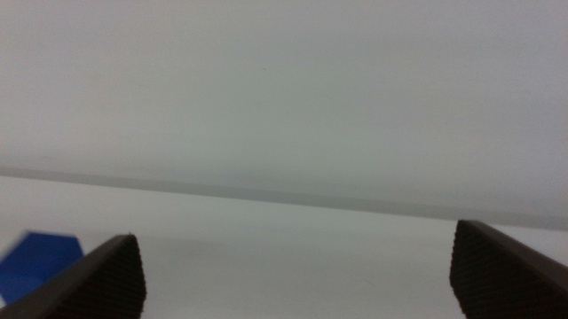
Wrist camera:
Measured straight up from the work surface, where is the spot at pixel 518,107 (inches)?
Its height is 6.7 inches.
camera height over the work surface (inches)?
It's 15.1 inches up.
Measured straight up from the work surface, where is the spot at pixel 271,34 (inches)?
Its height is 9.8 inches.
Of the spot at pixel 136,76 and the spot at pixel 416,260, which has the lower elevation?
It's the spot at pixel 416,260.
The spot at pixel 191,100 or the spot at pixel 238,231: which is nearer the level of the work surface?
It's the spot at pixel 238,231.
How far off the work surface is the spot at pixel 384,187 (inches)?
Its height is 0.7 inches.
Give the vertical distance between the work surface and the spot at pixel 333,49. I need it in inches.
Its height is 9.2 inches.
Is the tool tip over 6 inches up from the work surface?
yes
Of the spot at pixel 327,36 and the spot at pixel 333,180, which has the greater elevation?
It's the spot at pixel 327,36.
